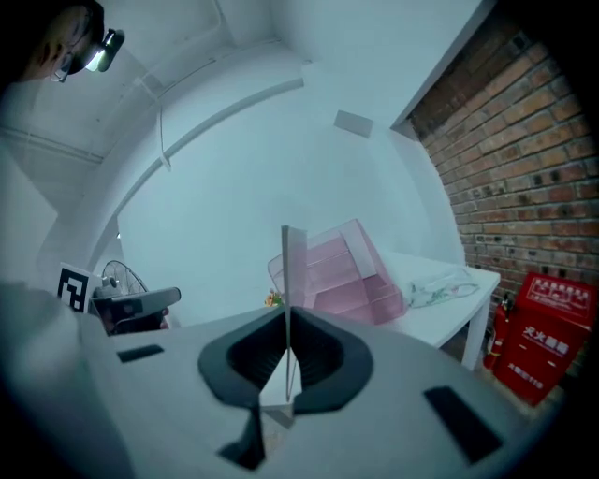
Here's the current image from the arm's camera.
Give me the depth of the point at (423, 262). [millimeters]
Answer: The point at (423, 262) sits about 462 mm away.
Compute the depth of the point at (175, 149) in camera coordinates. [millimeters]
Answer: It's 794 mm away.
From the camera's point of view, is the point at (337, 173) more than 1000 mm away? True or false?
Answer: false
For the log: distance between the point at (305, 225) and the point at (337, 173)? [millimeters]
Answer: Roughly 353 mm in a straight line.
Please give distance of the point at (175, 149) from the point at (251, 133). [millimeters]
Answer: Roughly 654 mm.
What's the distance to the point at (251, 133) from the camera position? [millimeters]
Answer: It's about 776 mm away.
